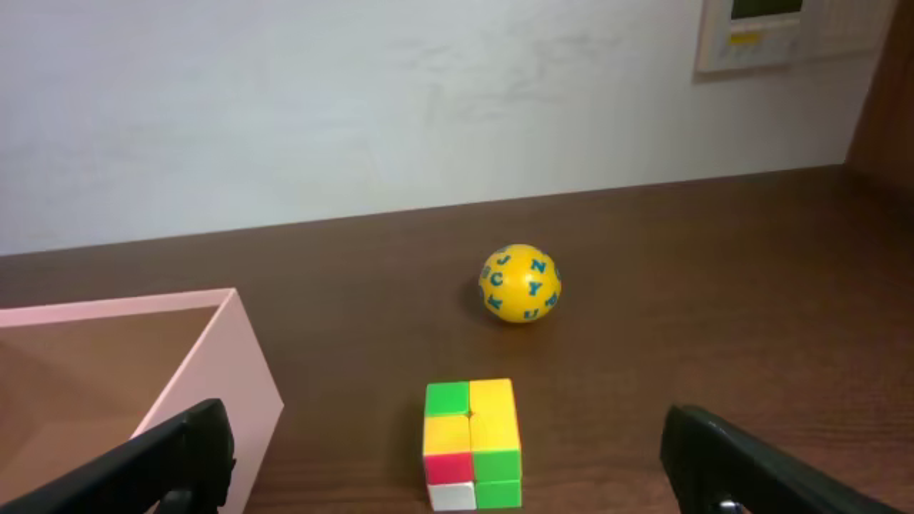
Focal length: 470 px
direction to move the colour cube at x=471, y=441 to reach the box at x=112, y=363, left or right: left
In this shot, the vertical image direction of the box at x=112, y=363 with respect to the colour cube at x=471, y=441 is up.
